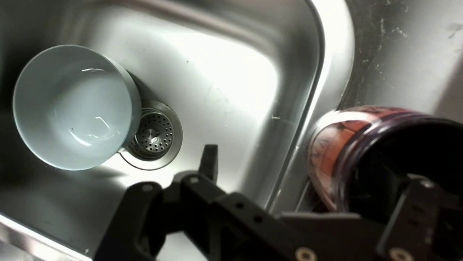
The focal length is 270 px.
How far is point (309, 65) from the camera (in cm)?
32.9
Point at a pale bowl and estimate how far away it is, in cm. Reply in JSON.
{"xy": [72, 108], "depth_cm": 44.2}
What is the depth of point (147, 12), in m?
0.425
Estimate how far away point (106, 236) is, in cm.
8.3
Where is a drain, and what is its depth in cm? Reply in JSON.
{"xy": [153, 134], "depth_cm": 44.0}
